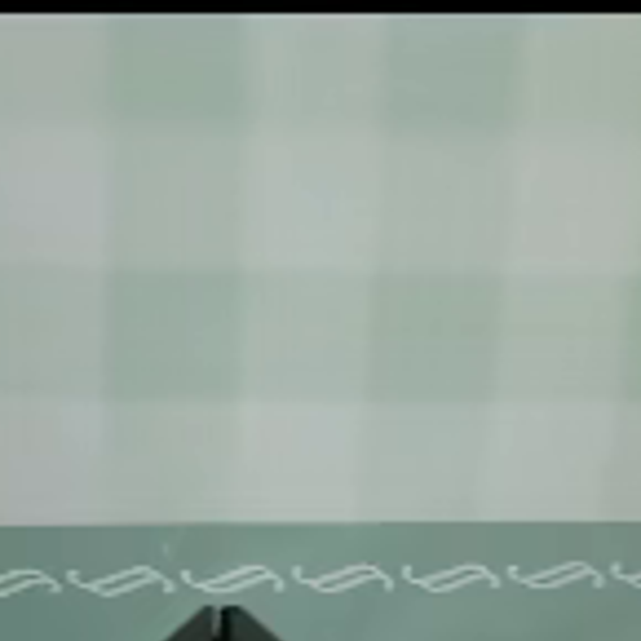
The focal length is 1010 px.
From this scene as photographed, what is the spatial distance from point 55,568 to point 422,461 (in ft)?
0.40

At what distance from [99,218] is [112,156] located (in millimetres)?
18

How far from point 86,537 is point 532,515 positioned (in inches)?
5.75

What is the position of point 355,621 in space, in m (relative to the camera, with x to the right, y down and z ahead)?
(0.012, 0.099, 0.330)

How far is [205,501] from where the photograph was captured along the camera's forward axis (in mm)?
317

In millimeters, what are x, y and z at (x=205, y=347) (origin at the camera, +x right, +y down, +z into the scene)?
(-35, 8, 313)

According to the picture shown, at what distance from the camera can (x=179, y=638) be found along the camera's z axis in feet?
0.55

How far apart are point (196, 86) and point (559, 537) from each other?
185mm

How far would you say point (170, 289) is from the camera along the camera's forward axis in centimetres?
30.9

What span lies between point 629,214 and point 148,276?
0.15 metres

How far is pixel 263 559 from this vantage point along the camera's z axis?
32.2cm

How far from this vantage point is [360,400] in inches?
12.74

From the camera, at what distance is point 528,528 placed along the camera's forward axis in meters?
0.34

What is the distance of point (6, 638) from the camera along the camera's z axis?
0.31 m

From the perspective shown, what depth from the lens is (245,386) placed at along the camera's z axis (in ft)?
1.04

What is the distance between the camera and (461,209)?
0.32 m

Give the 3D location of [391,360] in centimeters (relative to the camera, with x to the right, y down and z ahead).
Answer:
(2.2, 1.3, 32.4)

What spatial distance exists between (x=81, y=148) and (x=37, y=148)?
13 millimetres
